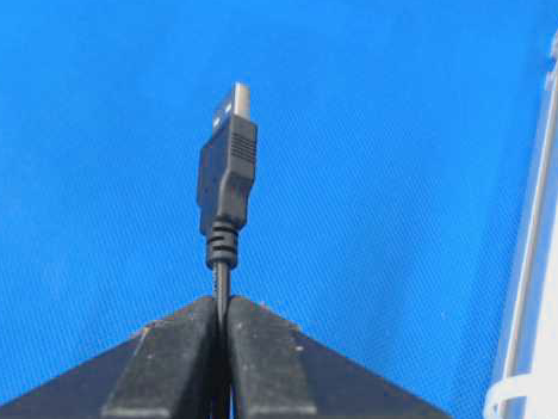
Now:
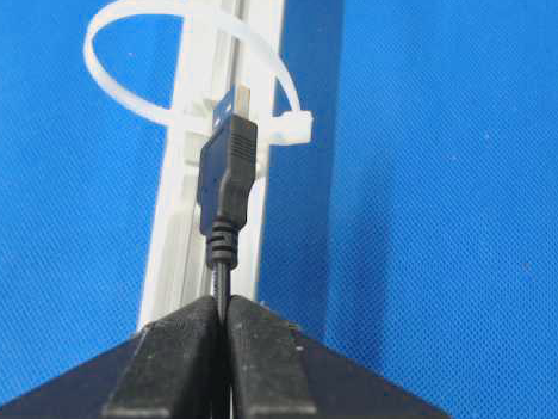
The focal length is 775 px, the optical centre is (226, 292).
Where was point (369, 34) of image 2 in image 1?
out of view
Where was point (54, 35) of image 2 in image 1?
[363, 281]
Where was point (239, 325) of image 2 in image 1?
on the gripper
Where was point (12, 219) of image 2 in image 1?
out of view
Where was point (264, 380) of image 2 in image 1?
on the gripper
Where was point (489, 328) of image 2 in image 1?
out of view
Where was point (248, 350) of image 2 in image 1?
on the gripper
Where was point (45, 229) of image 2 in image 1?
out of view
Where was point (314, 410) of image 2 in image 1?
on the gripper
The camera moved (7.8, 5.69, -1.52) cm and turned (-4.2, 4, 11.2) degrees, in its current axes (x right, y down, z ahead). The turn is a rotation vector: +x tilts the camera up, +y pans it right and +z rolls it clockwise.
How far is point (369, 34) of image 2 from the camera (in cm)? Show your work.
In image 1: out of view, so can't triangulate
Depth by eye: about 26.3 cm
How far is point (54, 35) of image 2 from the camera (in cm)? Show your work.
In image 1: (363, 281)
Lens distortion: small
Without the rotation = (363, 281) rotated by (4.2, -4, -11.2) degrees = (298, 204)
Shift in x = 298 - 54 = 244 px
Pixels from centre = 298 - 226 = 72 px
Depth = (focal length * move right - pixels from centre * move ahead) / shift = (775 * 7.8 - 72 * (-1.52)) / 244 = (6045 - (-109.44)) / 244 = 6154.44 / 244 = 25.2 cm
